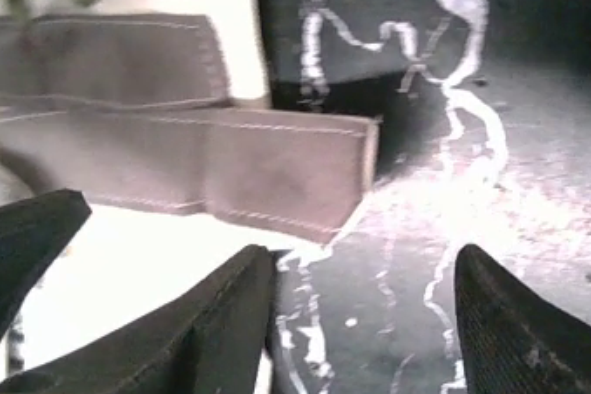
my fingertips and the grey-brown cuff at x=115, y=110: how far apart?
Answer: 14.0 cm, roughly.
